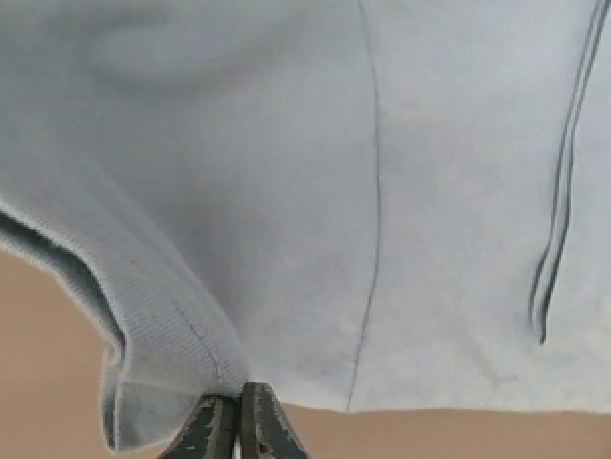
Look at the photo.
camera to the spot at (542, 318) distance pls
A: 0.288 metres
B: 0.544 metres
-> A
How far off is the spot at (50, 350) from whoever took this picture?
A: 0.848 metres
B: 1.556 metres
C: 0.252 metres
D: 0.462 metres
-> C
Measure the spot at (350, 328) to the spot at (554, 155), straight line.
A: 0.088 metres
B: 0.155 metres
-> A
The spot at (191, 183) — depth?
A: 0.435 metres
B: 0.233 metres
-> B
Depth to the spot at (554, 155), please.
A: 0.553 metres
B: 1.198 metres
C: 0.256 metres
-> C
From this vantage point, how far off is the spot at (350, 328)?
A: 0.073 metres
B: 0.273 metres
C: 0.141 metres
-> B
